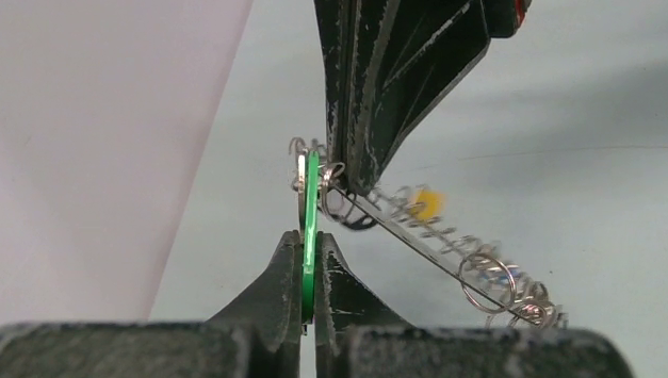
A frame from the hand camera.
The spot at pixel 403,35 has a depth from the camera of one hundred fifty-nine millimetres.
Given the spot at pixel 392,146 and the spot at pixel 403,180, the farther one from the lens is the spot at pixel 403,180.
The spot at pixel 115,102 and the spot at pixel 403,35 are five hundred forty-five millimetres apart.
